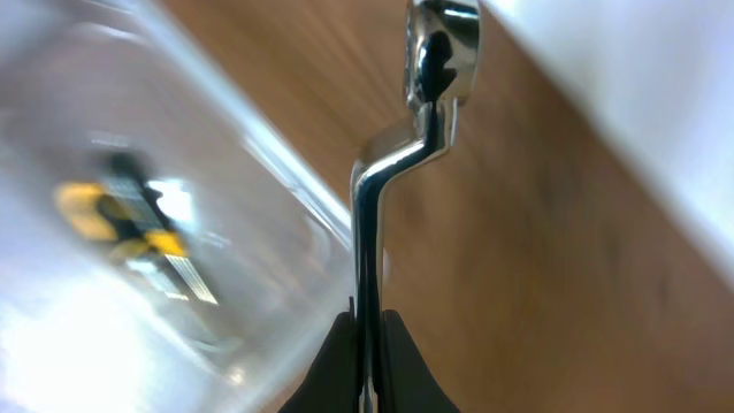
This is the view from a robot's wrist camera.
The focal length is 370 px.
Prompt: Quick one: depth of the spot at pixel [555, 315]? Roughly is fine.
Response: 0.39 m

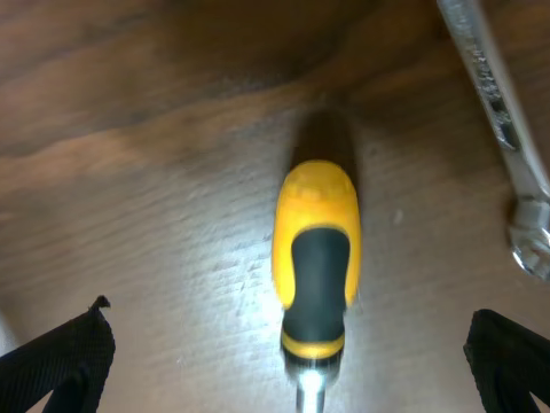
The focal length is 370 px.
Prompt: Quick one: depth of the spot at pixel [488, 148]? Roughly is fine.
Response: 0.13 m

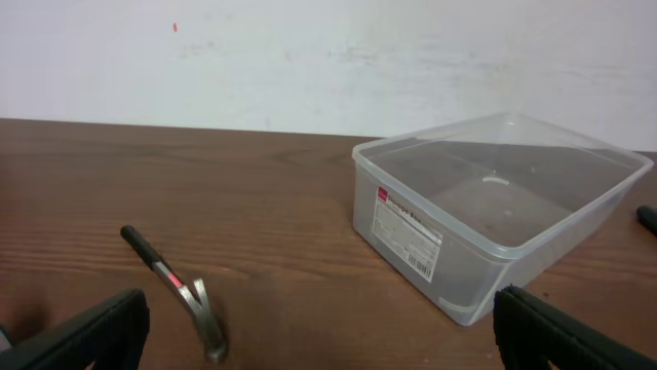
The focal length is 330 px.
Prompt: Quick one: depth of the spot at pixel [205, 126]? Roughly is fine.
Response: 0.59 m

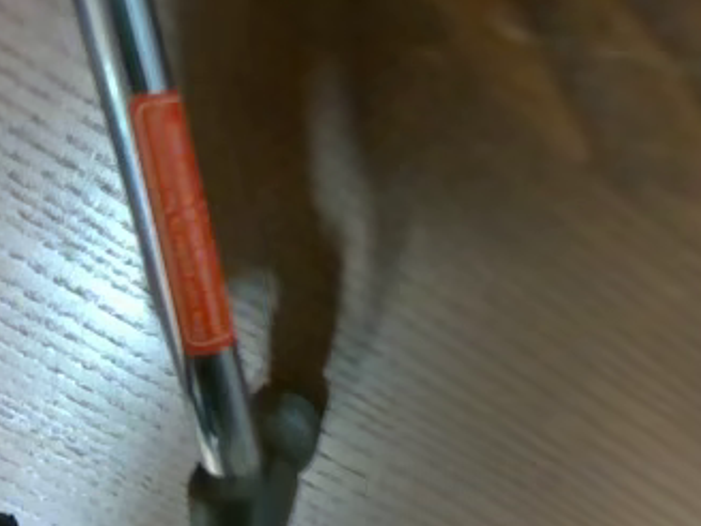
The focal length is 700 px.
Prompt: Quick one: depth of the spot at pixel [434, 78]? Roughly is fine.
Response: 0.11 m

